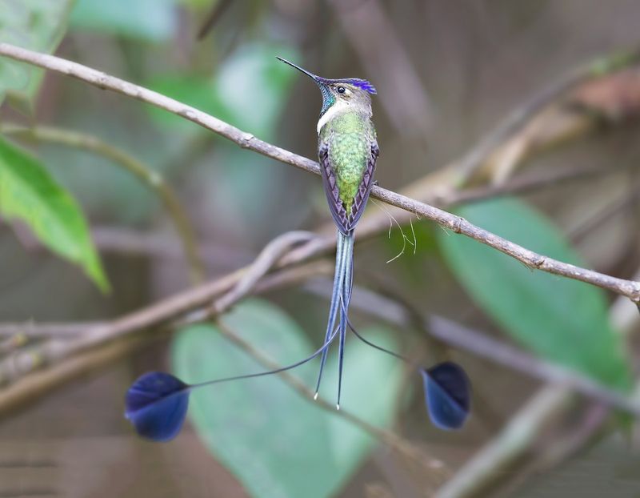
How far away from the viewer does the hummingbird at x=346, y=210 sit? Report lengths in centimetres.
~38.3 cm
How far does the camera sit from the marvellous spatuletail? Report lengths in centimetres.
~39.0 cm
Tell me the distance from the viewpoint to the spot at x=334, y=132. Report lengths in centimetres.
~40.7 cm
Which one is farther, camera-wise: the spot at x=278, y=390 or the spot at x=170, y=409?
the spot at x=278, y=390
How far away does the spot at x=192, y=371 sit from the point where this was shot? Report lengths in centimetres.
~58.2 cm
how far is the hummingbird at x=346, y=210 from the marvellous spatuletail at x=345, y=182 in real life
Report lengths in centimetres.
~1.2 cm
